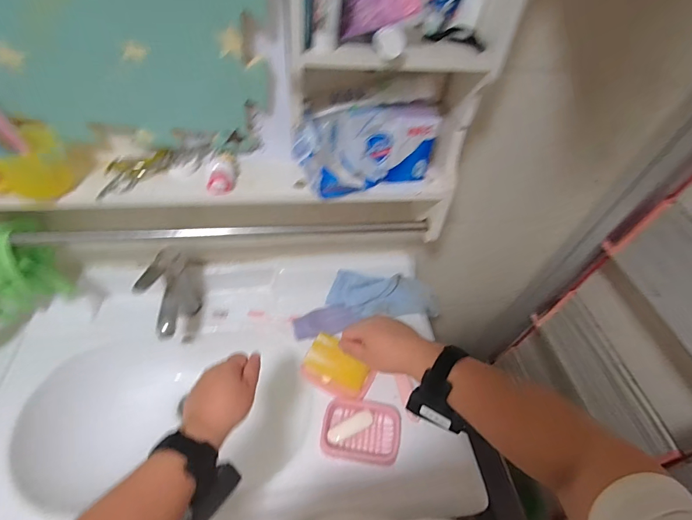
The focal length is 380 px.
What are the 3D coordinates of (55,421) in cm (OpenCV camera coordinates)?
(-49.3, 27.4, 63.9)

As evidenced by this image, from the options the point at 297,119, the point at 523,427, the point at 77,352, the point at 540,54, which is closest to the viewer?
the point at 523,427

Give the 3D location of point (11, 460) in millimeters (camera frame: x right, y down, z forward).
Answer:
(-513, 308, 579)

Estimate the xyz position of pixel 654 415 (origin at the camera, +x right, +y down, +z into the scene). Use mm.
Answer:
(468, 235, 572)

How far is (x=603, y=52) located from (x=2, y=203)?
987mm

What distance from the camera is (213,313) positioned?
0.761 metres

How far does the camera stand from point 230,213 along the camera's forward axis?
2.236ft

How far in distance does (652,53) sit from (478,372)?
593 millimetres

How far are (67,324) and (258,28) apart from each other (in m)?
0.639

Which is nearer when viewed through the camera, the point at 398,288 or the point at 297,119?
the point at 297,119

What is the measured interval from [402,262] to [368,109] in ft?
1.242

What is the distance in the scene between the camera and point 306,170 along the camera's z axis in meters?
0.530

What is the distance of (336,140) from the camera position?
0.536 m

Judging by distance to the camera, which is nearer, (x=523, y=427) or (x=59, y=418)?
(x=523, y=427)

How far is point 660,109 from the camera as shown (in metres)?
0.594

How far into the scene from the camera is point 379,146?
0.512 meters

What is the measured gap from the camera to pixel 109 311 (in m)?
0.743

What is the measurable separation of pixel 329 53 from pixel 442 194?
270mm

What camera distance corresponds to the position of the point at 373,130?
501 mm

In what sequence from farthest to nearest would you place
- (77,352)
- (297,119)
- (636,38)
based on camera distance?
(77,352) > (636,38) > (297,119)

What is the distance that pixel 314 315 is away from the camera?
0.746 m

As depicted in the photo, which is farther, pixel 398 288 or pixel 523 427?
pixel 398 288

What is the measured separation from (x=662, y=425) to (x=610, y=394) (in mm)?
84
